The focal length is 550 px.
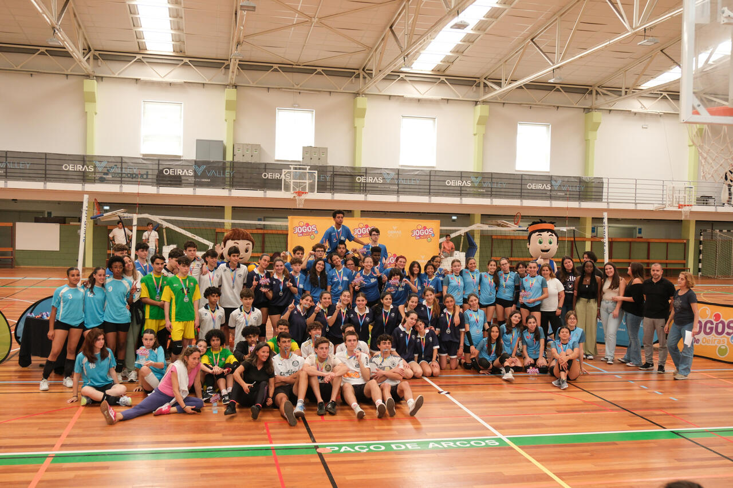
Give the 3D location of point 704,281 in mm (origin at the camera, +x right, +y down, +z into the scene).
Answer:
(14440, 1592, 23328)

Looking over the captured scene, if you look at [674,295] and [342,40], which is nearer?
[674,295]

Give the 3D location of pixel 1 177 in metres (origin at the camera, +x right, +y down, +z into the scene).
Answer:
(-12.52, -2.30, 18.70)

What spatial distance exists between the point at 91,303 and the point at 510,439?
5370 mm

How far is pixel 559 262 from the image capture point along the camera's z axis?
2430 cm

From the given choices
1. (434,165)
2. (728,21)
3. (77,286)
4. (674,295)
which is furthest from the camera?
(434,165)

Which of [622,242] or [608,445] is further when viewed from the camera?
[622,242]

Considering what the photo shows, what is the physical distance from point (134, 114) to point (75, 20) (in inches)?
161

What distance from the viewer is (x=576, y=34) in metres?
18.6

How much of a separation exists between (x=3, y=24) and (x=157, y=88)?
521 centimetres

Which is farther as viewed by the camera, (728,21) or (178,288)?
(178,288)

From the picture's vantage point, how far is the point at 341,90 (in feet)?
73.4

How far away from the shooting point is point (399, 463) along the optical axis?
200 inches

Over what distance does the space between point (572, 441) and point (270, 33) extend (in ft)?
55.7

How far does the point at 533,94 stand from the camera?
24.1 meters

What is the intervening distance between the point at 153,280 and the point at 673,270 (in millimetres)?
25753

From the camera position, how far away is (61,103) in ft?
68.4

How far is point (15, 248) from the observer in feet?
71.9

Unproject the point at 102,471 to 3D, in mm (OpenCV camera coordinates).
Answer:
(-2283, 1964, 4711)

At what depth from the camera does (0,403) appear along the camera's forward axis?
252 inches

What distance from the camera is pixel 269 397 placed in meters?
6.51

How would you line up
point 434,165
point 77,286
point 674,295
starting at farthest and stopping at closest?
1. point 434,165
2. point 674,295
3. point 77,286

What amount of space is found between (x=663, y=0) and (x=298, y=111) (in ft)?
43.5
